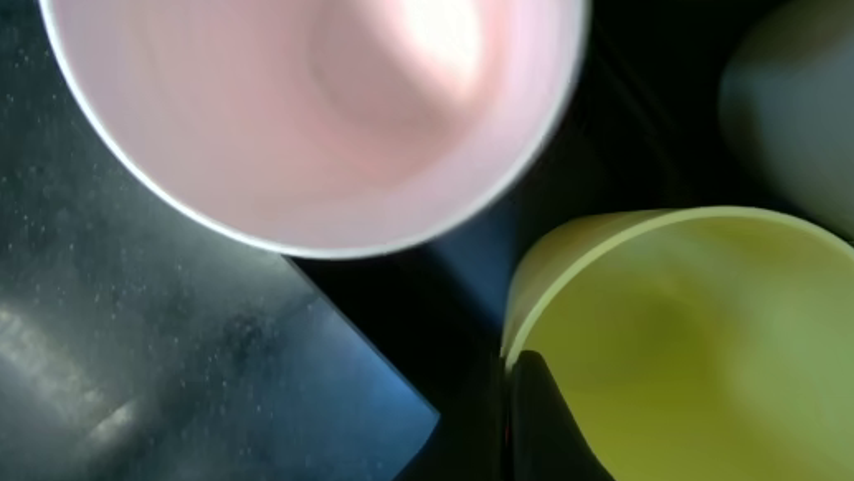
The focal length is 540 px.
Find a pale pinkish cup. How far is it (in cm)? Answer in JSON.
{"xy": [317, 66], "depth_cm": 14.2}
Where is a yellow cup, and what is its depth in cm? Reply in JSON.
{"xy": [714, 323], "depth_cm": 15.4}
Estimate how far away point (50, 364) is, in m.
0.175
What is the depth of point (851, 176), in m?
0.106
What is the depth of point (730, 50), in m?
0.160
